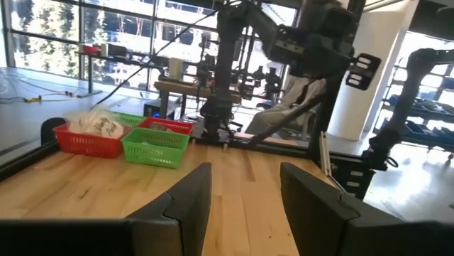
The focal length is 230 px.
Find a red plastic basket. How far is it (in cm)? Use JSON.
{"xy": [180, 127], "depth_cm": 75.4}
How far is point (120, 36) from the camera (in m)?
3.90
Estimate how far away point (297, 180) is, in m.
0.08
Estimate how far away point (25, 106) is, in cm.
322.3
